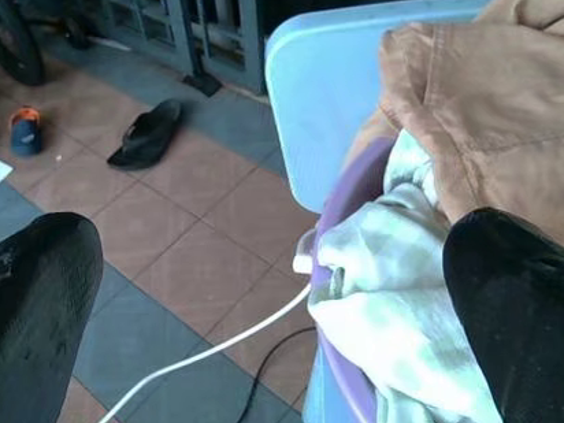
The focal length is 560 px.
- What's the depth to the point at 289,125?
- Measured from the camera, the point at 289,125 is 456 millimetres away.
- What's the depth to the point at 426,331?
- Measured from the camera, the point at 426,331 is 236 millimetres away.
- What's the depth to the point at 34,110?
- Measured from the camera, the point at 34,110 is 1224 millimetres away.
- What's the depth to the point at 4,215?
- Measured from the camera, the point at 4,215 is 1098 millimetres away.
- What's the depth to the point at 366,247?
- Measured from the camera, the point at 366,247 is 278 millimetres away.
